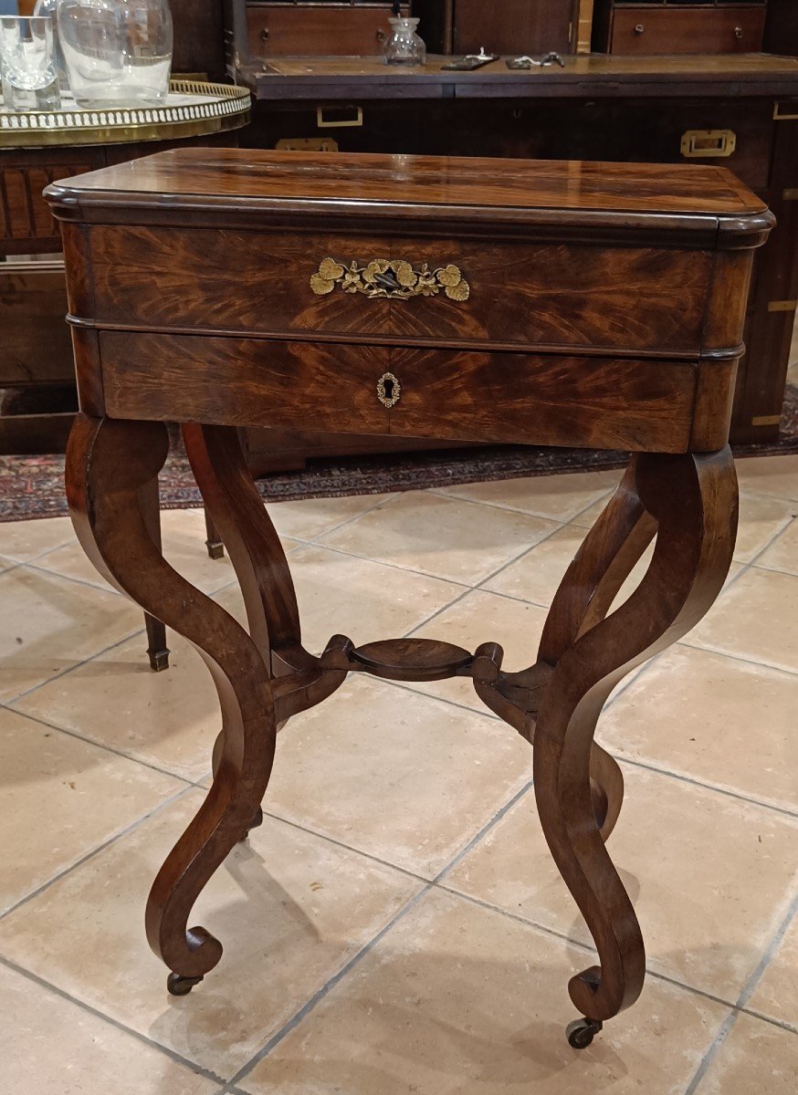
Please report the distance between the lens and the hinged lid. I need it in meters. 1.4
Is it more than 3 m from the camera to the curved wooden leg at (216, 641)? No.
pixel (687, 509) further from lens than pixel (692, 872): No.
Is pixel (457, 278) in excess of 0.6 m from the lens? Yes.
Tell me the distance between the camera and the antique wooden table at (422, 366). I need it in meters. 1.4
